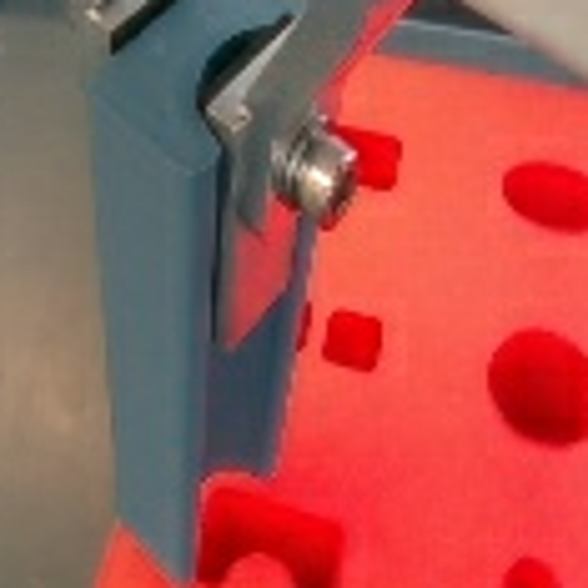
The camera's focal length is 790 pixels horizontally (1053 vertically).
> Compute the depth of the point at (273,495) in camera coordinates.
roughly 24.5 cm
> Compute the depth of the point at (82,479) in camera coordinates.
roughly 29.7 cm
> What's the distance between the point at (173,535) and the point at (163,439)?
roughly 2.4 cm
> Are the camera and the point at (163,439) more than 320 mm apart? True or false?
false
